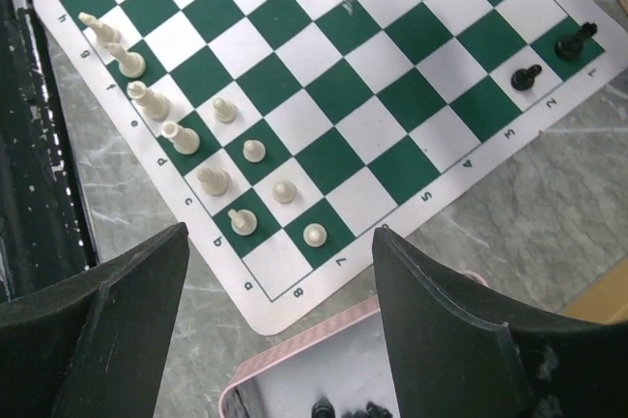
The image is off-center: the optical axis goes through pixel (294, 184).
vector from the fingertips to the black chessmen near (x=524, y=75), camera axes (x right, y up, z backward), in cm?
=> (16.5, 9.4, -13.9)
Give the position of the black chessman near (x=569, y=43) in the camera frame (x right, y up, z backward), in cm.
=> (19.2, 9.8, -28.9)
